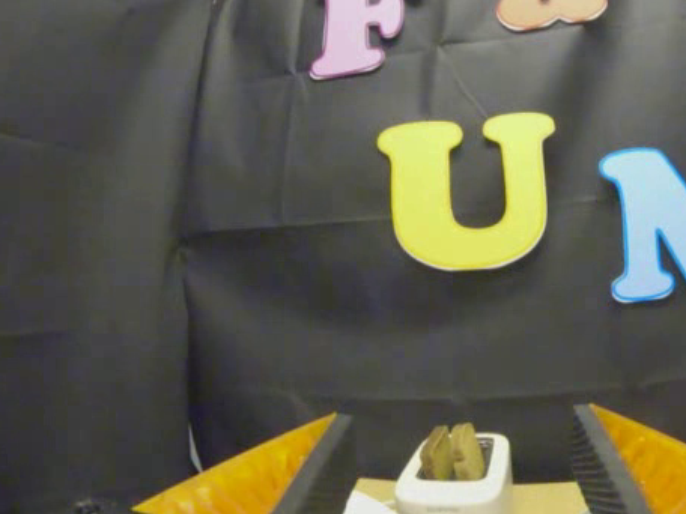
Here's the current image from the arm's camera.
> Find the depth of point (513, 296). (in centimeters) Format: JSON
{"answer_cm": 82.0}
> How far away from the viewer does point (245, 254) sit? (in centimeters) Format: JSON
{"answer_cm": 108.7}
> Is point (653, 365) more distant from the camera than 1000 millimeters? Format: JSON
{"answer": false}
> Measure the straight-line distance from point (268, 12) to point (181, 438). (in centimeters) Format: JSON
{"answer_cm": 129.2}
